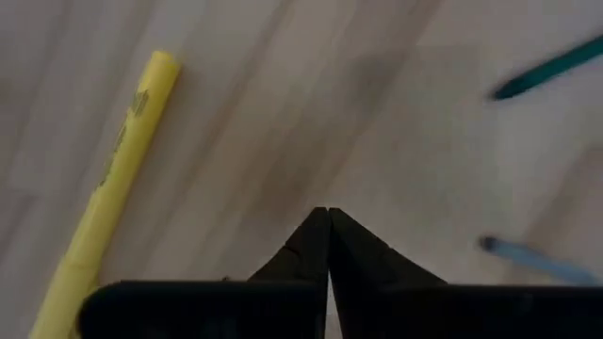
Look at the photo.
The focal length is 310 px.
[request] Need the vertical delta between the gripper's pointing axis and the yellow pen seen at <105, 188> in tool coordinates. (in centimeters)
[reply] up: 1.7 cm
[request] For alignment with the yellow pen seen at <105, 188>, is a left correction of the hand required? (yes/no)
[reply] yes
